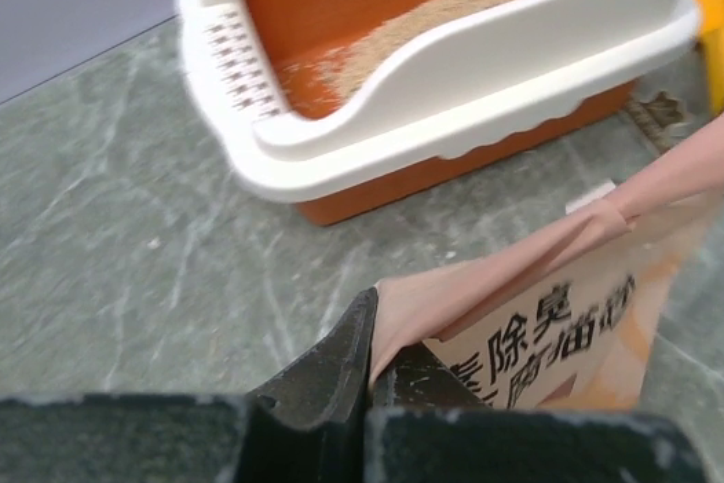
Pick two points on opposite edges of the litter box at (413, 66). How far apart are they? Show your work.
Physical span ≈ 36.7 cm
Opposite edges: (183, 66), (661, 66)
Apparent span = 661 − 183 = 478 px
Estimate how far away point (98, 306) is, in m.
0.442
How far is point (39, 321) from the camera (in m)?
0.439
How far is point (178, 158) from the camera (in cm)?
51.9
